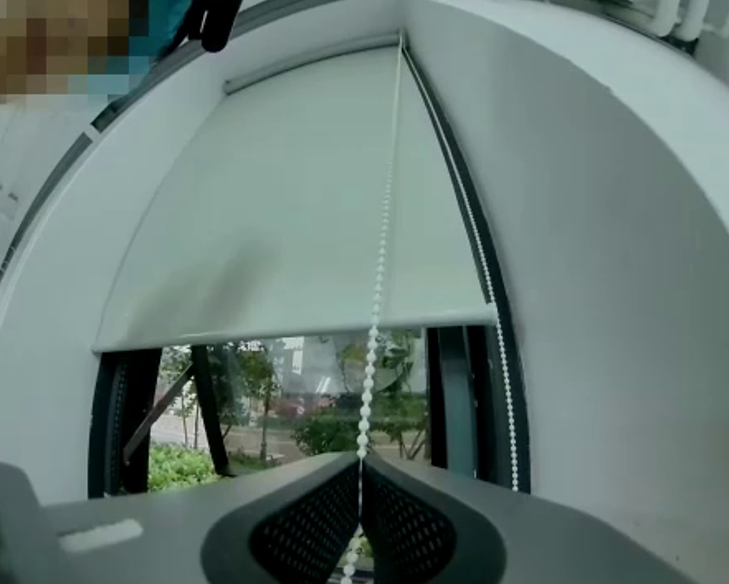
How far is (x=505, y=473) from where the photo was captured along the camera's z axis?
18.6 centimetres

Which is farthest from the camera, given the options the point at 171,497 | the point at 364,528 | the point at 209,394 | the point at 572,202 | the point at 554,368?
the point at 209,394

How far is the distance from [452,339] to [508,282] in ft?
0.320

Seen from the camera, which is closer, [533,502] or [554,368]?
[533,502]

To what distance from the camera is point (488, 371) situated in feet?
0.802

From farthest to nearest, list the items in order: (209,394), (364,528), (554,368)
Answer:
1. (209,394)
2. (554,368)
3. (364,528)

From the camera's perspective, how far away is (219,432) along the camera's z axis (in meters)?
0.610

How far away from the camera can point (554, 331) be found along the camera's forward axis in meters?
0.170

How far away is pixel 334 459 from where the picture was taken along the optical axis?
0.085 m

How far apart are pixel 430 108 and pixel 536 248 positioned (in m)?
0.446

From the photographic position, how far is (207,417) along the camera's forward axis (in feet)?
1.995

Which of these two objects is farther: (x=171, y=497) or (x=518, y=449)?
(x=518, y=449)

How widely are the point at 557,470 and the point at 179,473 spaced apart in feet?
3.942

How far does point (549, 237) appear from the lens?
0.567 ft

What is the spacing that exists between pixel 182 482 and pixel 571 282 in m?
1.197

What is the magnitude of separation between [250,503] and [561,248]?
22.5 cm

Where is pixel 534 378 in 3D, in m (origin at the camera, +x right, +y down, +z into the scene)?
(0.163, 0.077, 0.201)

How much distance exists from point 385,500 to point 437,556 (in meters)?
0.029

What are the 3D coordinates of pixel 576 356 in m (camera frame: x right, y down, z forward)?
(0.147, 0.039, 0.138)

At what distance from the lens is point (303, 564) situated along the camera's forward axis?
5.1 cm

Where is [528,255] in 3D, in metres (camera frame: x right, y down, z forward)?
(0.154, -0.039, 0.215)

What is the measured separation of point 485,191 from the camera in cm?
32.3
